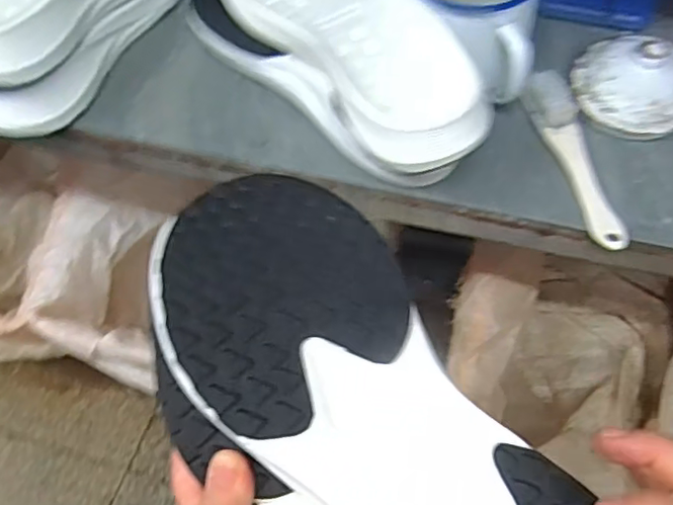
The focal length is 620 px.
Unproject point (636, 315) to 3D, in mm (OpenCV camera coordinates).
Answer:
(516, 110, 1016)

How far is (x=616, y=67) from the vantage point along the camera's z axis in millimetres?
499

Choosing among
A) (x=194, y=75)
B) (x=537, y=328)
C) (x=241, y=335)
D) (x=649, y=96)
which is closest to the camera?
(x=241, y=335)

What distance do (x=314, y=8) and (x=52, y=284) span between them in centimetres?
65.5

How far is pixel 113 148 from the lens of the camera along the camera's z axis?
566 mm

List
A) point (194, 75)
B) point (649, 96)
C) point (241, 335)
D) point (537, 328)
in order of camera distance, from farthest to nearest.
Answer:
point (537, 328) → point (194, 75) → point (649, 96) → point (241, 335)

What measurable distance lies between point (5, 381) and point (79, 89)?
3.895 feet

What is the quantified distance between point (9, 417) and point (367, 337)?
4.775 ft

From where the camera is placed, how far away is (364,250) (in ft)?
0.942

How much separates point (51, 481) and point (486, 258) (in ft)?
3.595

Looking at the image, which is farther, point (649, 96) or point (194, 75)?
point (194, 75)

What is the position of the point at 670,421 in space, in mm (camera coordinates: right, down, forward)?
(493, 249, 844)

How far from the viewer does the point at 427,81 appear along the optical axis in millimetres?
424

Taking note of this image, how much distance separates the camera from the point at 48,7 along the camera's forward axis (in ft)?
1.700

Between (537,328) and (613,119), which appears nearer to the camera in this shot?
(613,119)

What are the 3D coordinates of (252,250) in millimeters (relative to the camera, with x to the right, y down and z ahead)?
(-38, 1, 299)

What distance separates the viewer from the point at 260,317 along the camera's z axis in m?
0.277

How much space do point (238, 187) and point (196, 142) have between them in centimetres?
22.2

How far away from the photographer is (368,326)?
10.63 inches

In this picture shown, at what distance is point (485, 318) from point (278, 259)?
22.26 inches

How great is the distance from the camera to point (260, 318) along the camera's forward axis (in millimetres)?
277

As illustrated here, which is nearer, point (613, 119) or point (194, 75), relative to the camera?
point (613, 119)

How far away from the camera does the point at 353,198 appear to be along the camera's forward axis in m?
0.508
